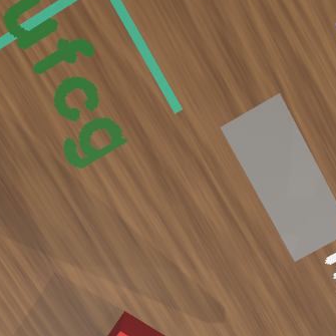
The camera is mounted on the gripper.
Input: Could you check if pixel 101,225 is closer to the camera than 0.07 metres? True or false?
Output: false
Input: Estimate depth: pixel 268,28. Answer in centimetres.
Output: roughly 13.6 centimetres
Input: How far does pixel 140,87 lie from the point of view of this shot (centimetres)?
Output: roughly 13.8 centimetres
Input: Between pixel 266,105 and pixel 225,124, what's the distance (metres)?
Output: roughly 0.014 metres
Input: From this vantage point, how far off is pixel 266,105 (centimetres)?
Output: roughly 13.9 centimetres
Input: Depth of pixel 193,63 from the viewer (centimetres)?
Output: roughly 13.7 centimetres
